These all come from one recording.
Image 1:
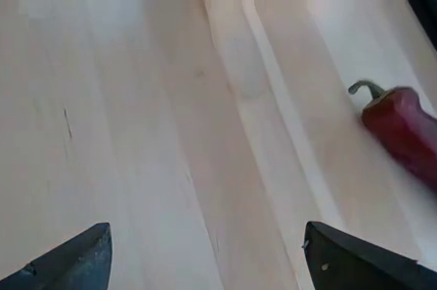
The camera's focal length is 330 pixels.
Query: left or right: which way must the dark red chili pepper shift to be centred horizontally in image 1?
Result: left
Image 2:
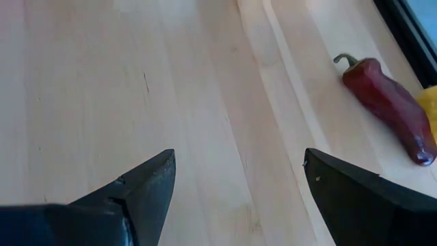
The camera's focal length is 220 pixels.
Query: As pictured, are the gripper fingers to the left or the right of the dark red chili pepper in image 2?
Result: left
